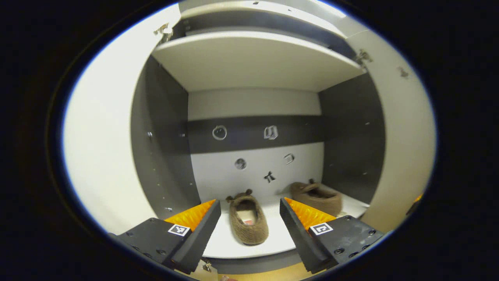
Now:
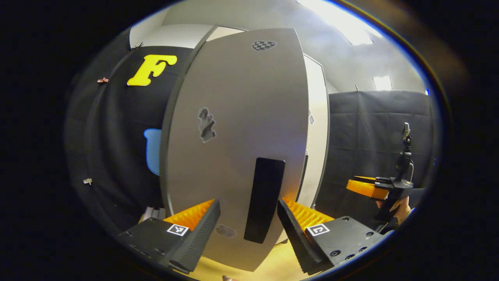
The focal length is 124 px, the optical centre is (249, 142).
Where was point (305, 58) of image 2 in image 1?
[309, 12]
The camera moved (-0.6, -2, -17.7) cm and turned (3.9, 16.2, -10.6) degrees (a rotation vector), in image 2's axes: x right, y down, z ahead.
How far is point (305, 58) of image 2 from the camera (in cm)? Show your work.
Match in image 1: (309, 12)
Lens distortion: too large to triangulate
Depth ≈ 40.4 cm
